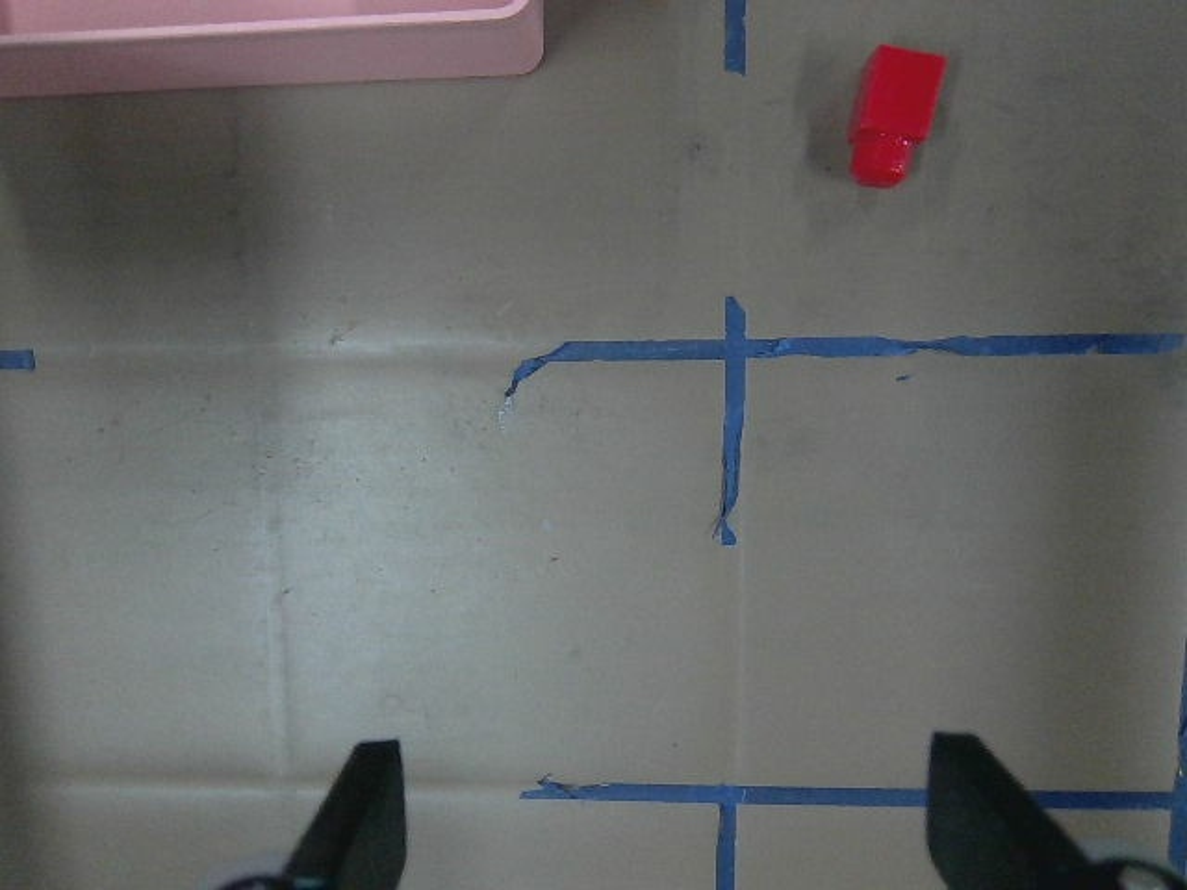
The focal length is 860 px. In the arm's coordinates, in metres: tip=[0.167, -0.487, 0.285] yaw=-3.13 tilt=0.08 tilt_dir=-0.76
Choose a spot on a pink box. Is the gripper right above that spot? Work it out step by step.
Pink box: pixel (63, 47)
Going straight down, the gripper lands at: (655, 524)
Offset right in the picture ~ -0.240 m
Offset up in the picture ~ 0.217 m
Picture right, in the arm's axes = (cos(yaw), sin(yaw)) = (cos(-3.13), sin(-3.13)) = (-1.000, -0.012)
Picture up, in the arm's axes = (-sin(yaw), cos(yaw)) = (0.012, -1.000)
Move = offset right * picture right + offset up * picture up = -0.240 * (-1.000, -0.012) + 0.217 * (0.012, -1.000) = (0.243, -0.214) m
Target = tip + move = (0.167, -0.487) + (0.243, -0.214) = (0.410, -0.701) m
Length of the move = sqrt(0.243**2 + (-0.214)**2) = 0.324 m
Lined up (within 0.02 m)? 0.324 >= 0.02, so no
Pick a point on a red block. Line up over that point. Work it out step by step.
Red block: pixel (900, 82)
Going straight down, the gripper lands at: (655, 524)
Offset right in the picture ~ 0.113 m
Offset up in the picture ~ 0.206 m
Picture right, in the arm's axes = (cos(yaw), sin(yaw)) = (cos(-3.13), sin(-3.13)) = (-1.000, -0.012)
Picture up, in the arm's axes = (-sin(yaw), cos(yaw)) = (0.012, -1.000)
Move = offset right * picture right + offset up * picture up = 0.113 * (-1.000, -0.012) + 0.206 * (0.012, -1.000) = (-0.111, -0.207) m
Target = tip + move = (0.167, -0.487) + (-0.111, -0.207) = (0.056, -0.694) m
Length of the move = sqrt((-0.111)**2 + (-0.207)**2) = 0.235 m
Lined up already (within 0.02 m)? 0.235 >= 0.02, so no
